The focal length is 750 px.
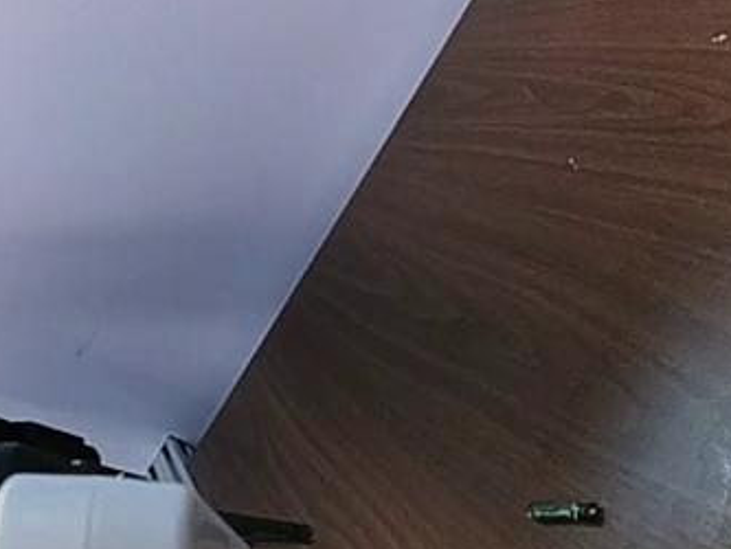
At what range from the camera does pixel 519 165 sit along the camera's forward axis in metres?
0.570

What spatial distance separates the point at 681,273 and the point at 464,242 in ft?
0.681

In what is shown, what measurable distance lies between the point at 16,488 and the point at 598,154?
0.494m

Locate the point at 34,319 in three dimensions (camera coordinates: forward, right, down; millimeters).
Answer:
(702, -334, 46)

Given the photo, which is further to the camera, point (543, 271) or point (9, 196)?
point (9, 196)

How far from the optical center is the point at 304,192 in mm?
796

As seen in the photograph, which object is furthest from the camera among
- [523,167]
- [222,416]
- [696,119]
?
[222,416]

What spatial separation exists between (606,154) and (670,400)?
19.7cm

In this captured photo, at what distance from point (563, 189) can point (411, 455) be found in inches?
8.44

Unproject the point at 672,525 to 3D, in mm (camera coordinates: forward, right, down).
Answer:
(332, 153, 121)

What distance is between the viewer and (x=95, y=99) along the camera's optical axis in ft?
2.232

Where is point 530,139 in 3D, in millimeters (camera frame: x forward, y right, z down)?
(575, 131, -106)

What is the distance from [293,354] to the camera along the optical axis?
696 millimetres

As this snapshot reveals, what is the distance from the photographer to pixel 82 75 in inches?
26.35

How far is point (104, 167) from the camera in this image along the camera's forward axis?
699mm

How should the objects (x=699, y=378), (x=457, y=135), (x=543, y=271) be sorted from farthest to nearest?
(x=457, y=135), (x=543, y=271), (x=699, y=378)

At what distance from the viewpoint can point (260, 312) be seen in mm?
806

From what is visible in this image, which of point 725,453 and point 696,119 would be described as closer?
point 725,453

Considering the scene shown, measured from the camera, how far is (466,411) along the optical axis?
19.09 inches

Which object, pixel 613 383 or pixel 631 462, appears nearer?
pixel 631 462

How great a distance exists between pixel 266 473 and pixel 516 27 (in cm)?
46.8

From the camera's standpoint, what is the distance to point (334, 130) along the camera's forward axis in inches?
31.37

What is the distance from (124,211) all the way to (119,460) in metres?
0.281
